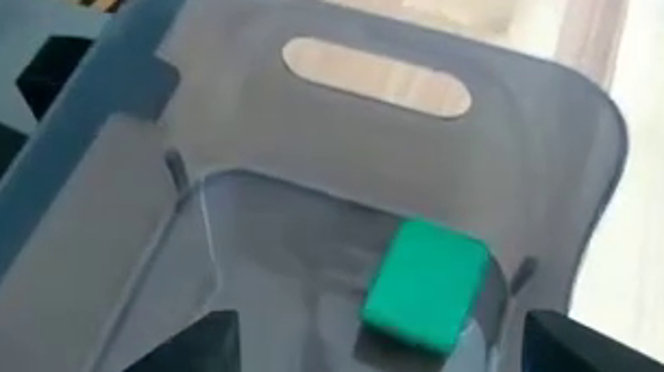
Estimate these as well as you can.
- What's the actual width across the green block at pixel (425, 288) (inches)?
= 1.1
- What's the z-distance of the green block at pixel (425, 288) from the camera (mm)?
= 212
